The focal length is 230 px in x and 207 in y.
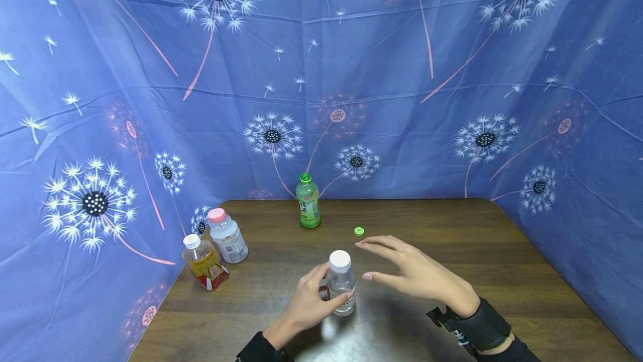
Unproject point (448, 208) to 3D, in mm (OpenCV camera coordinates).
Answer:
(440, 99, 800)

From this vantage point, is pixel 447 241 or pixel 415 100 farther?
pixel 447 241

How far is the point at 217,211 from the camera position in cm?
55.1

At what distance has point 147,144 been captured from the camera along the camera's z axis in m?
0.58

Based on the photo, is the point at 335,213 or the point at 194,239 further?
the point at 335,213

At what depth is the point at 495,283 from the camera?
0.57 metres

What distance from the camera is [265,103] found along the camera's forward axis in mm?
615

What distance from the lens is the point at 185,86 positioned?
58.4 cm

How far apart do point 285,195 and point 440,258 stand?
1.741 feet

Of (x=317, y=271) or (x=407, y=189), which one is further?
(x=407, y=189)

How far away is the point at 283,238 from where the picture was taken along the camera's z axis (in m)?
0.70

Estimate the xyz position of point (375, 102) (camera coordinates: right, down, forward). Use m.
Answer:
(0.140, -0.227, 0.598)

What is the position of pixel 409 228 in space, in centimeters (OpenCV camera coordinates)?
(27.9, 15.9, 73.1)

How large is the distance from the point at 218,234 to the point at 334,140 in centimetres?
41.5

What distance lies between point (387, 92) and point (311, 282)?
0.51 metres

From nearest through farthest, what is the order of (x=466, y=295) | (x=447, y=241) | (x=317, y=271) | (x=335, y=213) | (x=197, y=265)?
1. (x=466, y=295)
2. (x=317, y=271)
3. (x=197, y=265)
4. (x=447, y=241)
5. (x=335, y=213)

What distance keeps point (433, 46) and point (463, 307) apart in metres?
0.56

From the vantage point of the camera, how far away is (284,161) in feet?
2.44

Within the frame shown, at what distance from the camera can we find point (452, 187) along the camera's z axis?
31.31 inches

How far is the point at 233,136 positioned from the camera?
68.1 centimetres

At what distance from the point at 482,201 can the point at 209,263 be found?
0.88 m

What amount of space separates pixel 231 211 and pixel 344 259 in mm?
537

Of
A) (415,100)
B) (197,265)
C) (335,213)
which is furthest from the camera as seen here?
(335,213)
